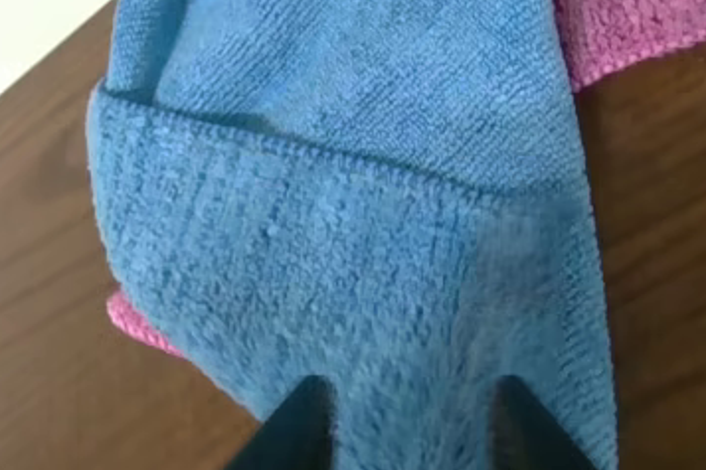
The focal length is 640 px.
From the lens, the blue fabric at (x=341, y=188) is about 14.0 centimetres away.
The lateral offset of the blue fabric at (x=341, y=188) from the gripper fingertips is 1.5 centimetres left.
